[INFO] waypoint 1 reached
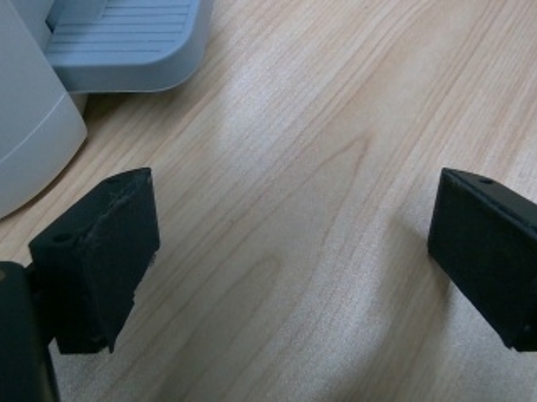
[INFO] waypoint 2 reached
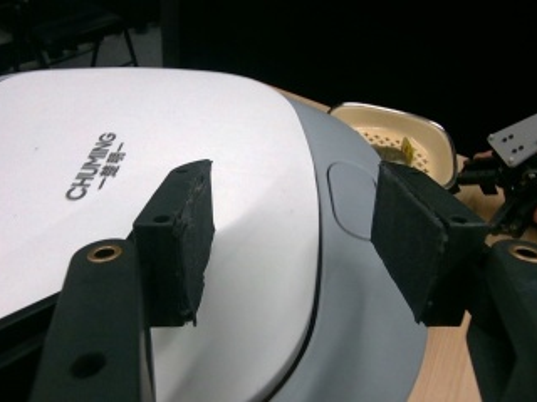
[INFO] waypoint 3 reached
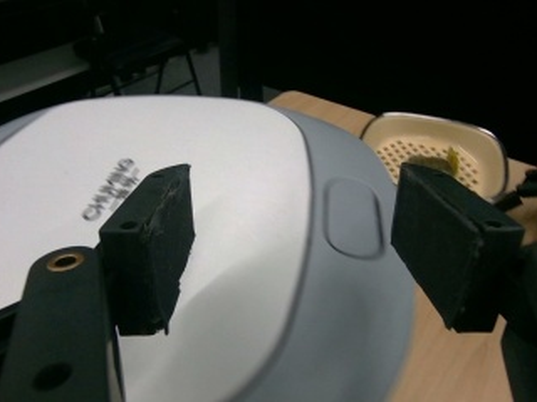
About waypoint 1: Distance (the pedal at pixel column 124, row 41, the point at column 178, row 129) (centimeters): 3.2
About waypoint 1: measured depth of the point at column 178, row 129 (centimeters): 12.0
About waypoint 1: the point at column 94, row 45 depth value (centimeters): 9.4
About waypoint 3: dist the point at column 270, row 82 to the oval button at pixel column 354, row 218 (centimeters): 165.2
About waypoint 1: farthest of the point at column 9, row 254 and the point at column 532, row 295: point at column 9, row 254
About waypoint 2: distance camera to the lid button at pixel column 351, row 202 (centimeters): 13.4
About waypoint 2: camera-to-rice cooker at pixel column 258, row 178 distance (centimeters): 13.6
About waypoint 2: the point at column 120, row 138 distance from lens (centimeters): 14.8
